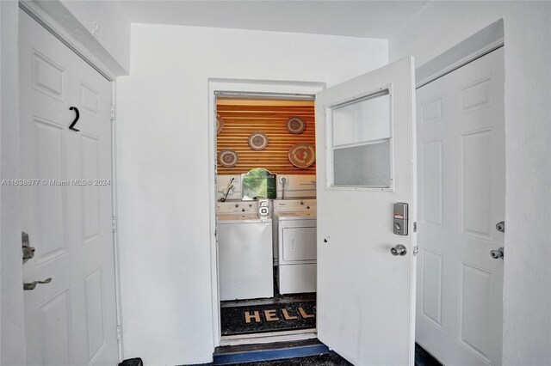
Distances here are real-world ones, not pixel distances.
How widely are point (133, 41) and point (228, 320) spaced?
8.17 feet

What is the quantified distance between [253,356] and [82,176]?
5.65 ft

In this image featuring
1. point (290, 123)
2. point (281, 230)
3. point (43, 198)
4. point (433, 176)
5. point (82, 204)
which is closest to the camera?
point (43, 198)

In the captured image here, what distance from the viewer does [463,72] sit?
1534 mm

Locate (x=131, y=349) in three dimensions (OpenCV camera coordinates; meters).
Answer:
(-1.07, 1.23, 1.83)

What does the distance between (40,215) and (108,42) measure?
1.06 m

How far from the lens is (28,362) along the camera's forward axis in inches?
39.7

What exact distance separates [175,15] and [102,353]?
7.56 ft

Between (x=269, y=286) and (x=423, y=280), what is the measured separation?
155cm

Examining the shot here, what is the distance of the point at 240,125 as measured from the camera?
12.0 ft

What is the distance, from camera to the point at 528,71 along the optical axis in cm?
108

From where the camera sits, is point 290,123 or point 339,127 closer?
point 339,127

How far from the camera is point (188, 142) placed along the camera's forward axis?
1875 millimetres

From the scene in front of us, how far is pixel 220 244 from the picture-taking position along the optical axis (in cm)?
272

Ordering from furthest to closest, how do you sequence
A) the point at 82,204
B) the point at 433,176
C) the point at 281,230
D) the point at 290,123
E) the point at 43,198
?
the point at 290,123 > the point at 281,230 > the point at 433,176 > the point at 82,204 > the point at 43,198

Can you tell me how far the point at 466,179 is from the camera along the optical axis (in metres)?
1.53

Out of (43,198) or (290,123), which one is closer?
(43,198)

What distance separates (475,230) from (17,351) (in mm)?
2158

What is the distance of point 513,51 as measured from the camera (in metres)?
1.13

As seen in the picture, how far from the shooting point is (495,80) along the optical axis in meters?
1.34

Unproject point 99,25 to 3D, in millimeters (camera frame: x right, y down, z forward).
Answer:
(-989, -888, 1386)

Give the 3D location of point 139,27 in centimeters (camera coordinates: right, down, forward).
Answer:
(-100, -115, 181)
